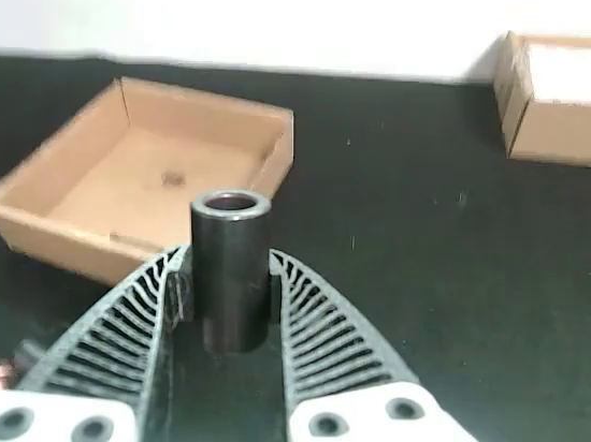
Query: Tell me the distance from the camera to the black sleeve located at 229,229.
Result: 0.112 m
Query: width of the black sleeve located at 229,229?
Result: 0.019 m
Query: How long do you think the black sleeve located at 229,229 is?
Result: 0.041 m
